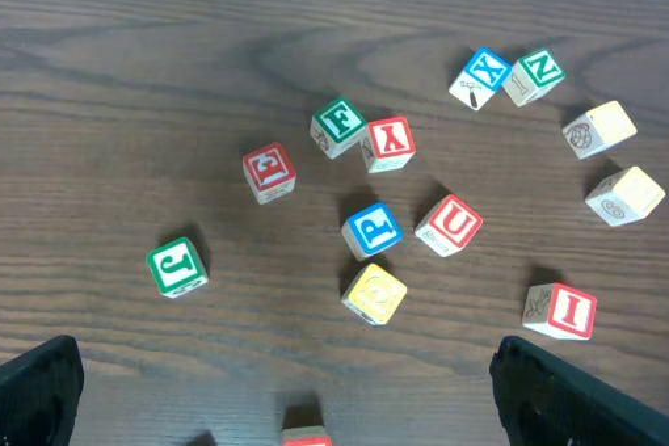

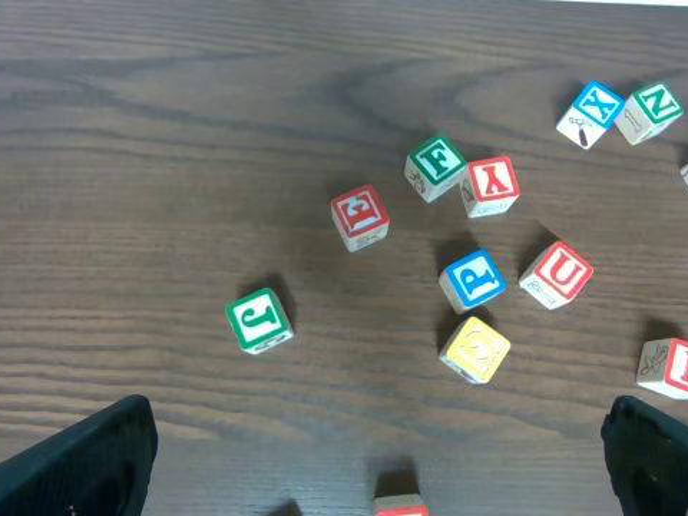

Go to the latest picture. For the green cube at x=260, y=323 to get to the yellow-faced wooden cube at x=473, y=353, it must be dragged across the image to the right.
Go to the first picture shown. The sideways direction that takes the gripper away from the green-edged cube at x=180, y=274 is right.
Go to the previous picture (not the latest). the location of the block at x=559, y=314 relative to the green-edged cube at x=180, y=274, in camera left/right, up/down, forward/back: 25.4 centimeters right, 2.7 centimeters down and 0.3 centimeters forward
